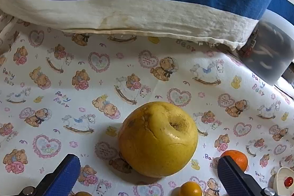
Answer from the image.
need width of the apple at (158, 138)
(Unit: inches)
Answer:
3.2 in
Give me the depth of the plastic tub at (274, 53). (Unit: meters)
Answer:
0.189 m
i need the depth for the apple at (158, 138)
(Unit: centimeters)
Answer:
15.1 cm
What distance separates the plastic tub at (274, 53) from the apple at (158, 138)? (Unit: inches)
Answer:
8.8 in
